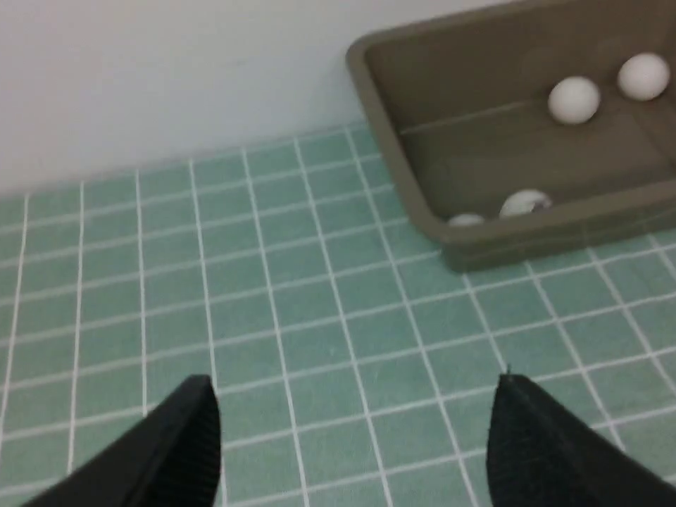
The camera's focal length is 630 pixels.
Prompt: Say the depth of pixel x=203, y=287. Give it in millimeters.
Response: 486 mm.

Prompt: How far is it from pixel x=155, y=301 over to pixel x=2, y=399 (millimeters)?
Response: 120 mm.

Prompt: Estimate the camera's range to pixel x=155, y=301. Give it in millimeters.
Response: 481 mm.

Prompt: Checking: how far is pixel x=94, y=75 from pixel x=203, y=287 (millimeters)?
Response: 181 mm.

